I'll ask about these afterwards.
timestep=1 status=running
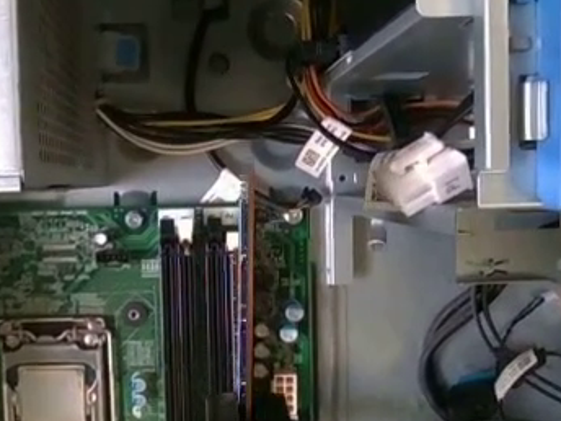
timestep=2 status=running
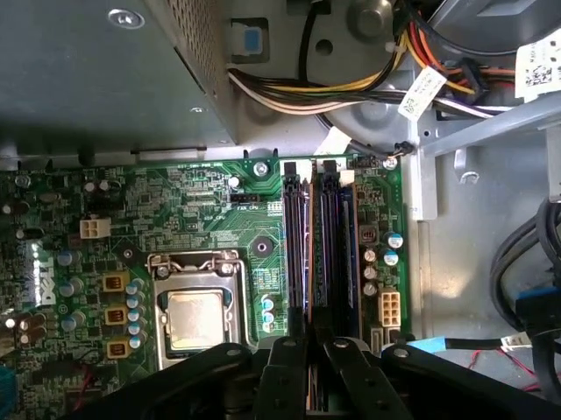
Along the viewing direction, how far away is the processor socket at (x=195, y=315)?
19.0 centimetres.
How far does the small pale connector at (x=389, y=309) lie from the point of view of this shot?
18.5 centimetres.
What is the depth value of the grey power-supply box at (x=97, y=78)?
9.2 centimetres.
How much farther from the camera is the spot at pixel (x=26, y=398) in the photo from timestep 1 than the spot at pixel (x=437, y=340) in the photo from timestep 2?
9.6 centimetres.
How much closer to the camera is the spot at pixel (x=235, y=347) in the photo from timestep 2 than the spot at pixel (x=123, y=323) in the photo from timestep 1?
17.9 centimetres.
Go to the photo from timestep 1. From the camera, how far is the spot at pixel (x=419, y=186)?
18.3 centimetres.
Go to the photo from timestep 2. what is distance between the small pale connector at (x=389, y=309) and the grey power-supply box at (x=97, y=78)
16.6 centimetres.
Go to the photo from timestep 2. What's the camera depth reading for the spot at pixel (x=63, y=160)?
19.7 centimetres.
